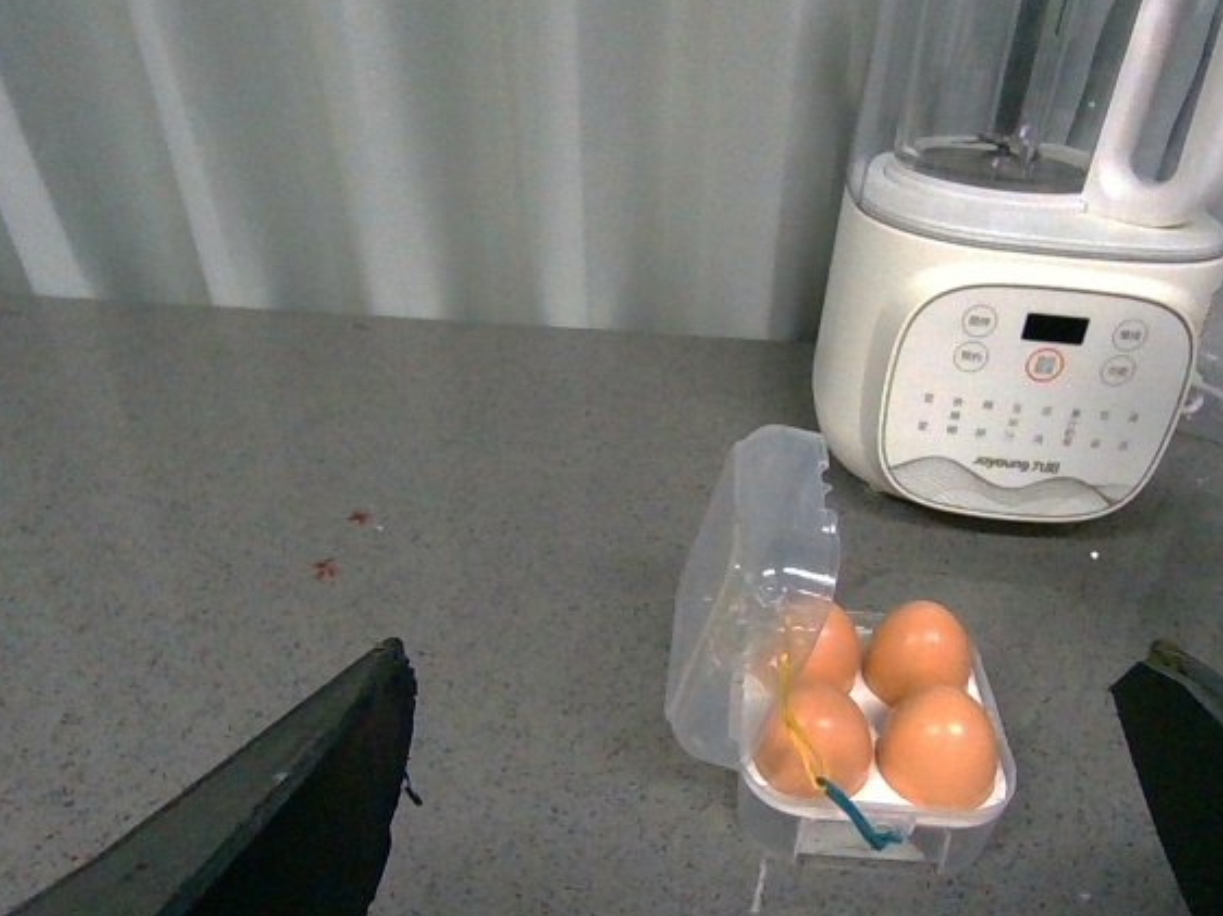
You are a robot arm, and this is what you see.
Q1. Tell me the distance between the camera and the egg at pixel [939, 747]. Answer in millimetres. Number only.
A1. 302

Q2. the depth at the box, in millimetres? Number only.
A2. 243

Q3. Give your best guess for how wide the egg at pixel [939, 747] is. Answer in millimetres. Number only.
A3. 42

